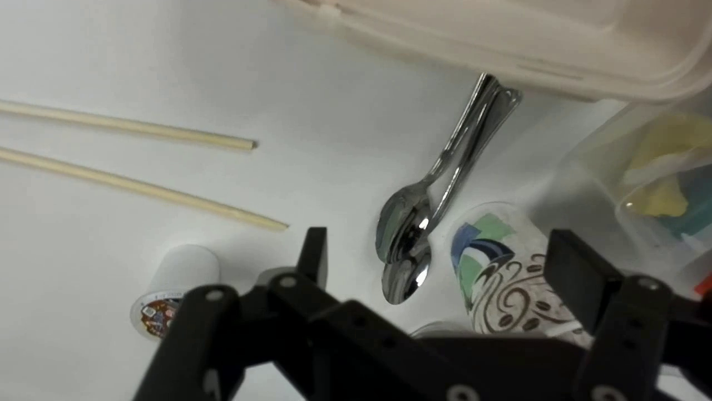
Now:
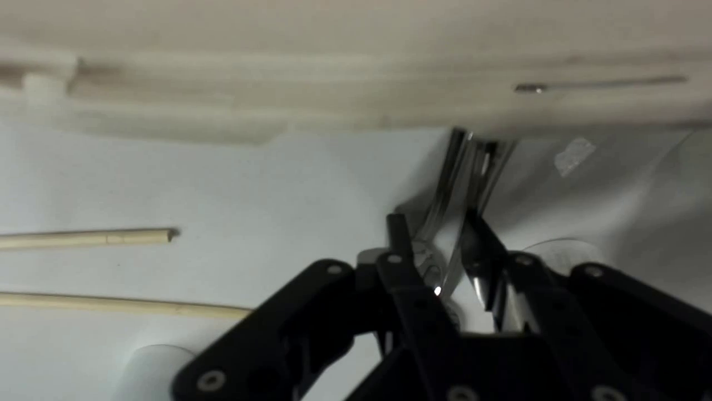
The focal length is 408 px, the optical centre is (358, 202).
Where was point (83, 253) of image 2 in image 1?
[180, 148]
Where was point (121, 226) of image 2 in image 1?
[220, 132]
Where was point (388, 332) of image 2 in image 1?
on the gripper
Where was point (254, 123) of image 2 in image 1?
[411, 51]
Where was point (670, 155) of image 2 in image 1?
[568, 155]
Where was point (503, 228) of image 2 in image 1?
[467, 187]
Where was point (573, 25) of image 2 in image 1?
[541, 48]
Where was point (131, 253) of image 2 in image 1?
[216, 156]
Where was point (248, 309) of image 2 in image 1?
[278, 223]
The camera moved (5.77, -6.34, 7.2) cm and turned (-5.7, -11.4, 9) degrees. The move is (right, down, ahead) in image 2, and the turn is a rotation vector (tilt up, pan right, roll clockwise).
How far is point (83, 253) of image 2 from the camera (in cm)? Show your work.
Same point in image 1: (180, 148)
Lens distortion: small
With the camera's turn undone = (180, 148) rotated by (5.7, 11.4, -9) degrees = (259, 132)
Parallax in x = 259 − 83 = 176 px
Pixels from centre = 259 − 358 = -99 px
Depth = (focal length × move right − pixels from centre × move ahead) / parallax = (408 × 5.77 − (-99) × 7.2) / 176 = (2354.16 − (-712.8)) / 176 = 3066.96 / 176 = 17.4 cm
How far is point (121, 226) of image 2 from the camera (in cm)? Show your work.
Same point in image 1: (220, 132)
Lens distortion: small
With the camera's turn undone = (220, 132) rotated by (5.7, 11.4, -9) degrees = (292, 110)
Parallax in x = 292 − 121 = 171 px
Pixels from centre = 292 − 358 = -66 px
Depth = (focal length × move right − pixels from centre × move ahead) / parallax = (408 × 5.77 − (-66) × 7.2) / 171 = (2354.16 − (-475.2)) / 171 = 2829.36 / 171 = 16.5 cm
